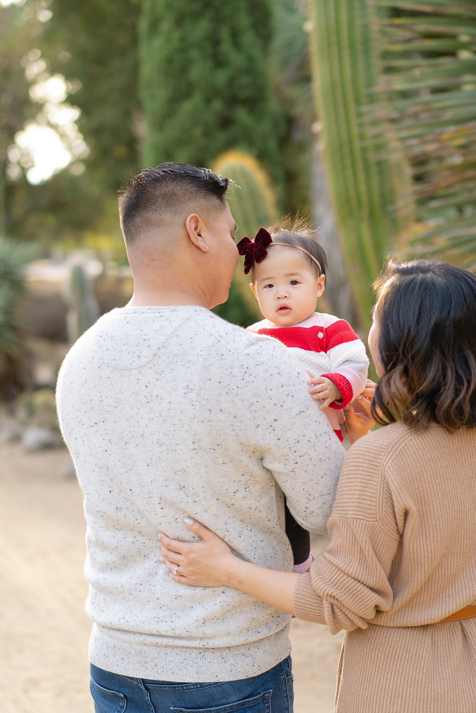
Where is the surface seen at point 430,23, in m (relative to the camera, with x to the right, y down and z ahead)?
(1.10, -1.91, 4.70)

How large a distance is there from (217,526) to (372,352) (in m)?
0.48

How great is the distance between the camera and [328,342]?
226 cm

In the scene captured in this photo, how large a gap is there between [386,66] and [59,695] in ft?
18.8

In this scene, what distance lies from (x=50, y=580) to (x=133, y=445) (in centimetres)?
488

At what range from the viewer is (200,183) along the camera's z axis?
1746 millimetres

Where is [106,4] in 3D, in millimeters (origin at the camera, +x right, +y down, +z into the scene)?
(-2218, -5923, 13977)

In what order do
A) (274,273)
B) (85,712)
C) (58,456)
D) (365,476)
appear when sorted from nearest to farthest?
(365,476)
(274,273)
(85,712)
(58,456)

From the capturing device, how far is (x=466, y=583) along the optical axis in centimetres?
168

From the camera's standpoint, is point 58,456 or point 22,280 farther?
point 22,280

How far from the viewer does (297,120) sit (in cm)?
1349

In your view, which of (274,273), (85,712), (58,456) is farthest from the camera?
(58,456)

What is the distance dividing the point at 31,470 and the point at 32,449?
0.87 meters

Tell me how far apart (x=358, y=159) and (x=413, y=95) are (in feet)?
9.75

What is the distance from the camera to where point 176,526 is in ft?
5.48

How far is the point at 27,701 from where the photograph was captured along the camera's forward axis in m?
4.37

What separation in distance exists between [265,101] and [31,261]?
4805 millimetres

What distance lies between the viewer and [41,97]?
69.2ft

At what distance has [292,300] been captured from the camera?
7.52ft

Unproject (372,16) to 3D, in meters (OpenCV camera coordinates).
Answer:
(0.86, -2.18, 5.25)

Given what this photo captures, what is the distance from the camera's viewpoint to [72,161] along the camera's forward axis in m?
20.5

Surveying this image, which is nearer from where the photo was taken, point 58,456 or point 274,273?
point 274,273

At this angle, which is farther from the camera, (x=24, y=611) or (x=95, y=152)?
(x=95, y=152)
